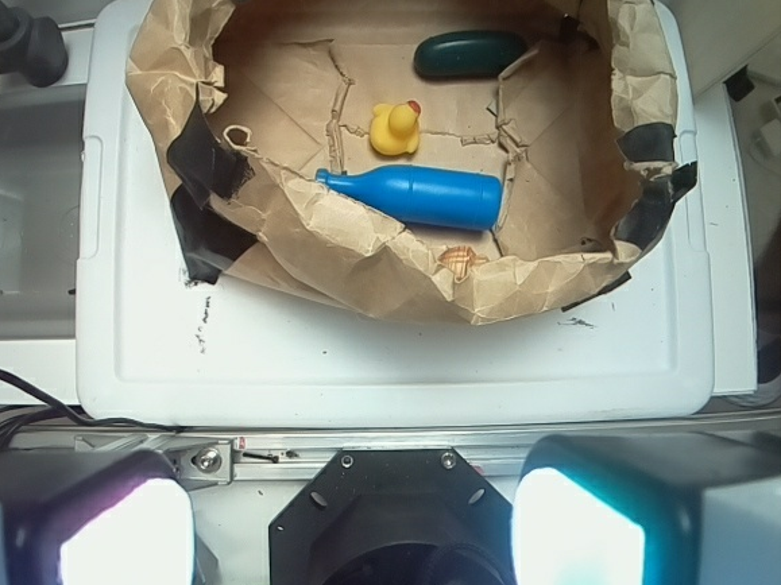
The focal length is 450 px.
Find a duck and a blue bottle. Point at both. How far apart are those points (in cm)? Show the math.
Duck: at (395, 123), depth ~ 26.4 cm
Blue bottle: at (417, 194), depth ~ 25.9 cm
Difference in the image plane ~ 4.6 cm
Depth difference = 26.4 - 25.9 = 0.5 cm
Straight-line distance = sqrt(difference in the image plane**2 + depth difference**2) = sqrt(4.6**2 + 0.5**2) = 4.6 cm
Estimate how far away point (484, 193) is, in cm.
25.7
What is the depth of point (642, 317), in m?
0.261
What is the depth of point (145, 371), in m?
0.281
